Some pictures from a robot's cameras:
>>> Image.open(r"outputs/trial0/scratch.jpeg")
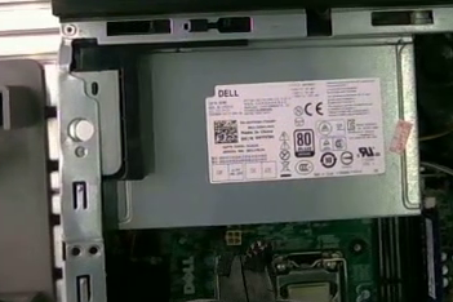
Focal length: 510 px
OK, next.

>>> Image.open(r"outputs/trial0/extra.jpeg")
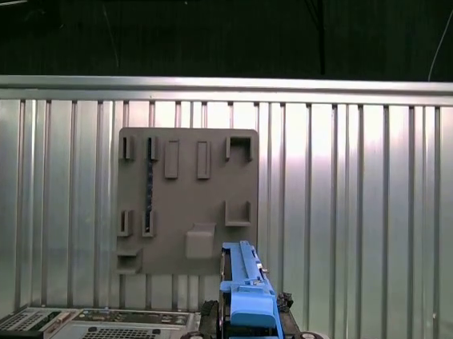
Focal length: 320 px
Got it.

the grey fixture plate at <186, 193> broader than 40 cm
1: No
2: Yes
1

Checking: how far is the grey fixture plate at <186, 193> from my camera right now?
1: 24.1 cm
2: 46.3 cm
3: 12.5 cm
2

